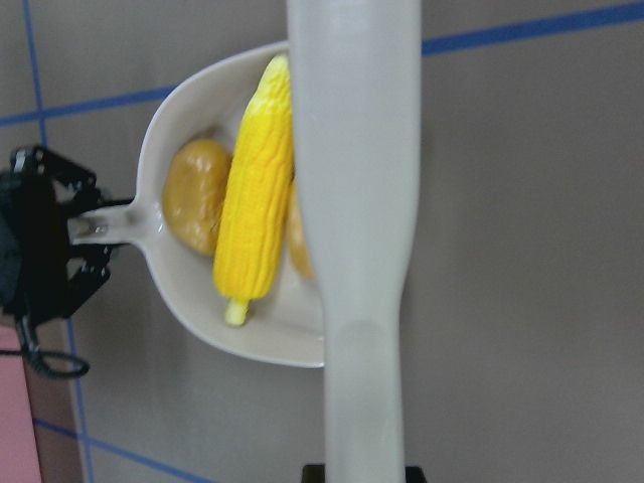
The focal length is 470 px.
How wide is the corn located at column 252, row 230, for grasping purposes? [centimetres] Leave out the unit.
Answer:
4.7
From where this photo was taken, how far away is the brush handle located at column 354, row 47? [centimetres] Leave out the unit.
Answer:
10.3
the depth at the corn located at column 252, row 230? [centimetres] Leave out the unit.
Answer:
34.4
